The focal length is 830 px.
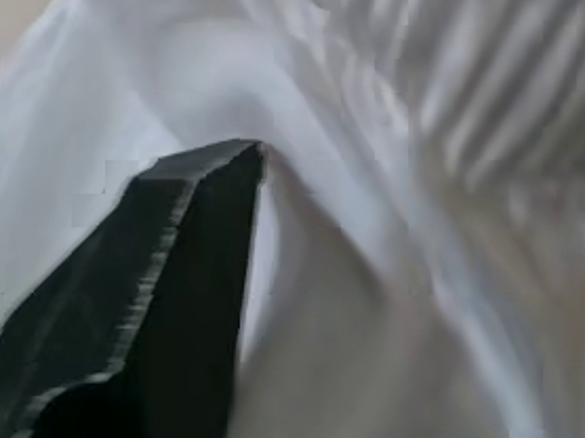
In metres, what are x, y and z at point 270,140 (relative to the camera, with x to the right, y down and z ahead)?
(-0.003, -0.010, 0.110)

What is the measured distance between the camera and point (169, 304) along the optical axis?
0.071 metres

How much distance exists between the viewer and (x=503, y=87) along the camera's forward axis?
67mm

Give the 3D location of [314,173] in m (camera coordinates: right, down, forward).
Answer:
(0.003, -0.006, 0.106)

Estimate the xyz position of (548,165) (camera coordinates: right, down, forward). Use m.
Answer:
(0.023, -0.005, 0.073)

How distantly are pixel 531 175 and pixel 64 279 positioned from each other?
41 millimetres

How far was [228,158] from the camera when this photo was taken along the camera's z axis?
82 millimetres

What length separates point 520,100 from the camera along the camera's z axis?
6.8 cm

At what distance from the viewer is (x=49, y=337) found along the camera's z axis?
0.219 ft

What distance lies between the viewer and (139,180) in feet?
0.267

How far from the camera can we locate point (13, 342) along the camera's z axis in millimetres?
69

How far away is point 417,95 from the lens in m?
0.073

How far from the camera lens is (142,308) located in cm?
6.7
